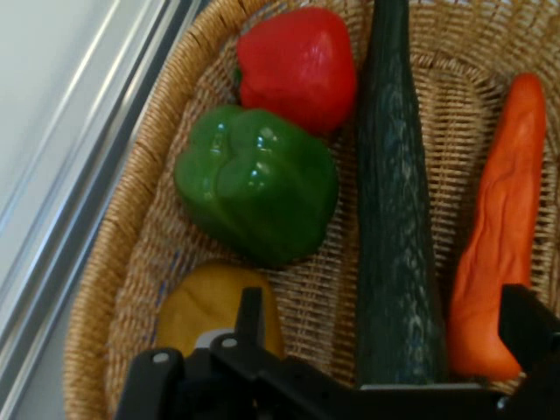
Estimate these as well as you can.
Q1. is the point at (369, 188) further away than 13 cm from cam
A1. yes

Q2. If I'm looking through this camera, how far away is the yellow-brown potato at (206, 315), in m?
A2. ~0.245 m

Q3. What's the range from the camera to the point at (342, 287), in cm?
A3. ~29.7 cm

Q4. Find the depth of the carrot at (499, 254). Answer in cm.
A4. ~25.3 cm

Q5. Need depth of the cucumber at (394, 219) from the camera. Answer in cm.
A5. ~25.0 cm

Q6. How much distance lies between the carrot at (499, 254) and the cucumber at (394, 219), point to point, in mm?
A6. ~53 mm

